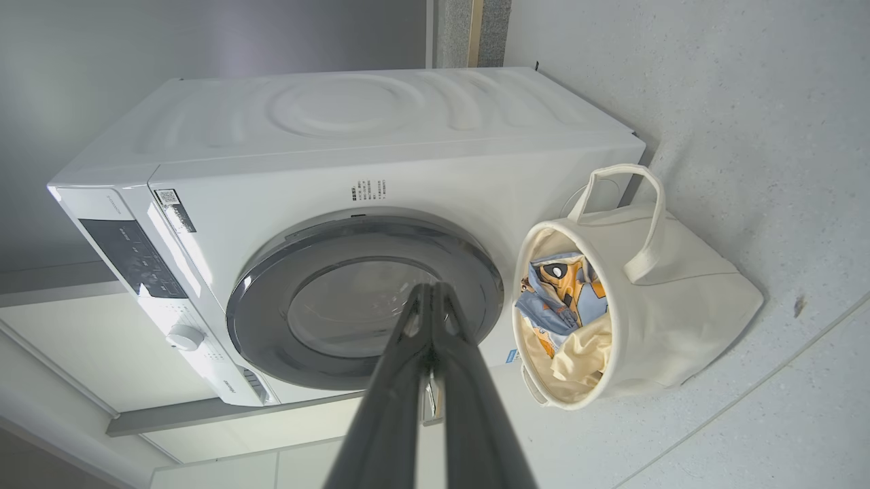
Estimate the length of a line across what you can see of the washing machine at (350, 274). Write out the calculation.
Actual size ≈ 67.7 cm
Endpoints: (342, 72), (356, 390)
Apparent size = √((356 − 342)² + (390 − 72)²) = 318 px
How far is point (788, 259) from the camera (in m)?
0.387
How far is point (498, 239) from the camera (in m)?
0.567
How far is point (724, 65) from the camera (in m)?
0.441
